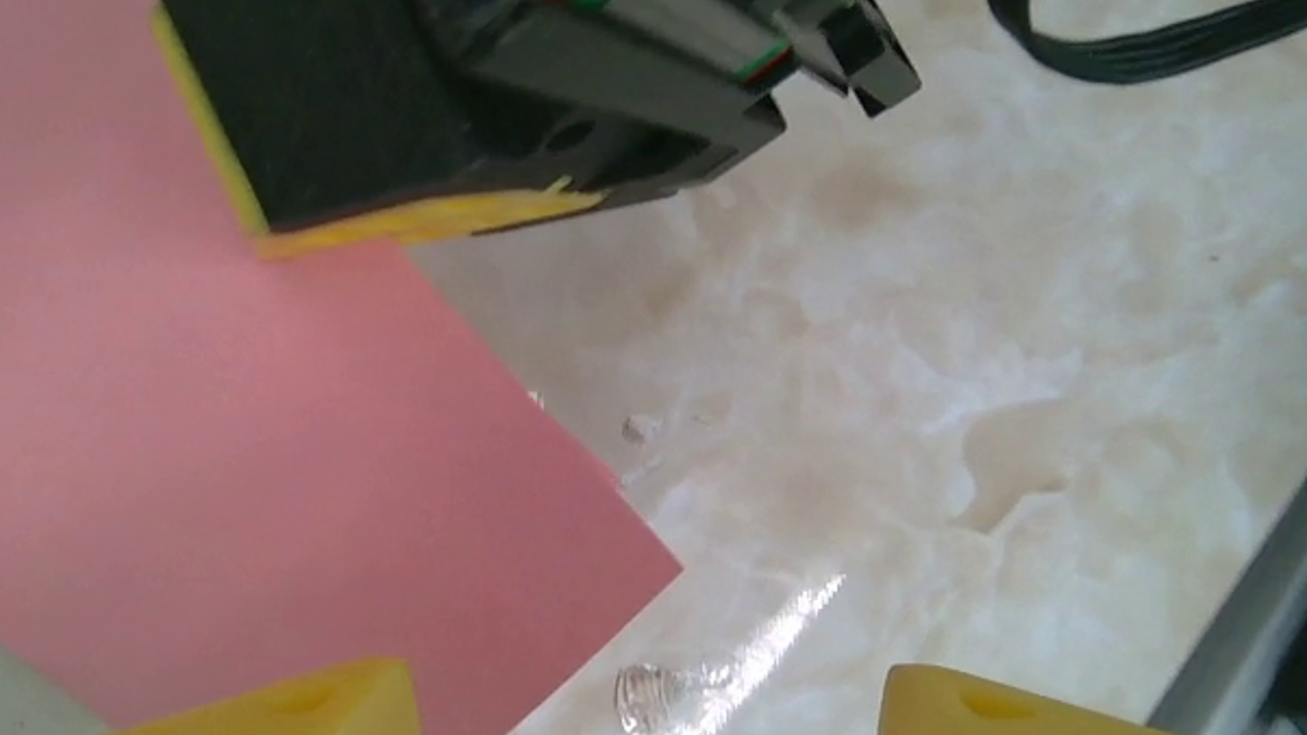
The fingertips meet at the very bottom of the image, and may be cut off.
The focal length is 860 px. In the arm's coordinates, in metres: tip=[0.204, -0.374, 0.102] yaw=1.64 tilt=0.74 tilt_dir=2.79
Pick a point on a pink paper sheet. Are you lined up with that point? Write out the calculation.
Pink paper sheet: pixel (249, 470)
Spot straight below the gripper: (497, 639)
Gap right in the image: about -0.050 m
Gap up in the image: about 0.032 m
Image right, in the arm's axes = (cos(yaw), sin(yaw)) = (cos(1.64), sin(1.64)) = (-0.069, 0.998)
Image up, in the arm's axes = (-sin(yaw), cos(yaw)) = (-0.998, -0.069)
Move = gap right * image right + gap up * image up = -0.050 * (-0.069, 0.998) + 0.032 * (-0.998, -0.069) = (-0.028, -0.052) m
New position = tip + move = (0.204, -0.374) + (-0.028, -0.052) = (0.176, -0.426) m
Distance to move = sqrt((-0.028)^2 + (-0.052)^2) = 0.059 m
Lined up (within 0.02 m)? 0.059 >= 0.02, so no
